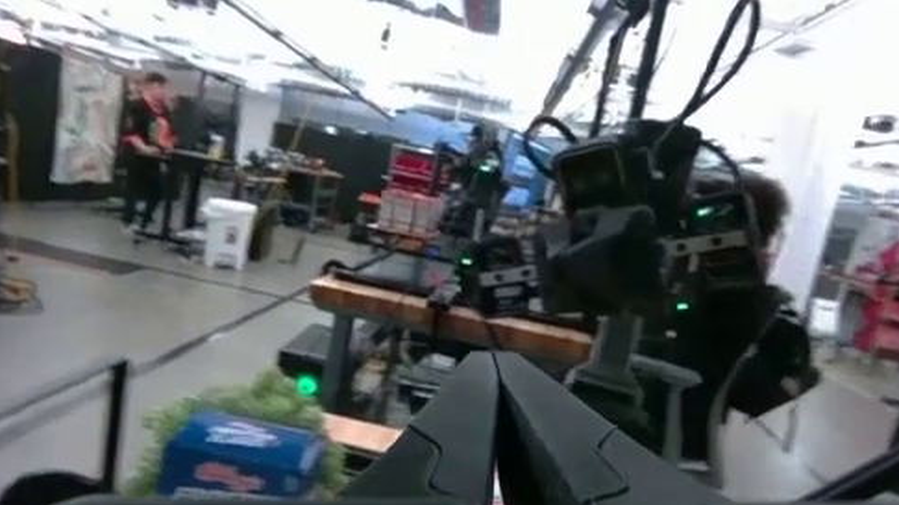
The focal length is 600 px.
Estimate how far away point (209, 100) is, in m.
5.103
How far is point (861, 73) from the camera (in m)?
4.003
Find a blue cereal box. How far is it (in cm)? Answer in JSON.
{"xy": [232, 455], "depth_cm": 29.4}
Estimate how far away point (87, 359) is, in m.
2.831
